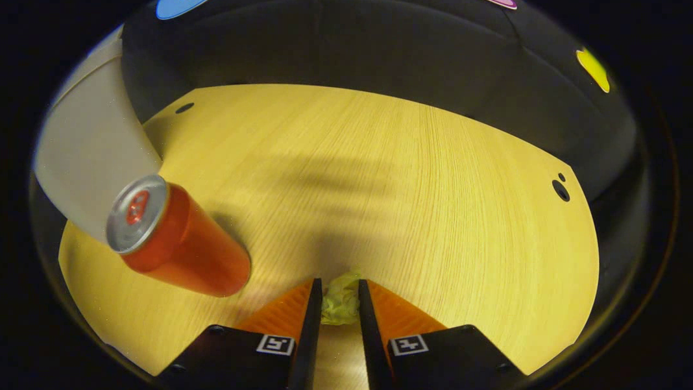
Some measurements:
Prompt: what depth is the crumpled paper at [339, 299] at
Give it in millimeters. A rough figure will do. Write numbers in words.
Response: One hundred thirty millimetres

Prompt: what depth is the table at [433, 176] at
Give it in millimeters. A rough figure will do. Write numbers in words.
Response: Two hundred forty millimetres

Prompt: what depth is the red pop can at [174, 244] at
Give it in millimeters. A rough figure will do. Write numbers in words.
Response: Seventy-four millimetres

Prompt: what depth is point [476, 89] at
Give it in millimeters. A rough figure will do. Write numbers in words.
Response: Two hundred eighty-four millimetres

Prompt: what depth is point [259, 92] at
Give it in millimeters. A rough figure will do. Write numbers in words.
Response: Three hundred ninety millimetres

